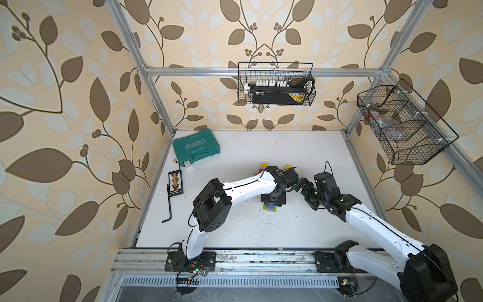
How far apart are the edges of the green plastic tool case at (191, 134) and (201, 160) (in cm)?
18.0
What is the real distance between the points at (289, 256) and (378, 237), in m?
0.395
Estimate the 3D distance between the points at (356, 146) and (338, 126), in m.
0.165
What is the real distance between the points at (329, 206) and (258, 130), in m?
0.751
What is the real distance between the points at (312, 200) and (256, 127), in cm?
64.9
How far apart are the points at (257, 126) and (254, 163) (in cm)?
29.4
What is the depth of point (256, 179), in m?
0.570
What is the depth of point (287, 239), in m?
0.816
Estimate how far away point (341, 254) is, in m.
0.656
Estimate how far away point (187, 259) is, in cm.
62.6
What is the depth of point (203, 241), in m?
0.607
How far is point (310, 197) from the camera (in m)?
0.739
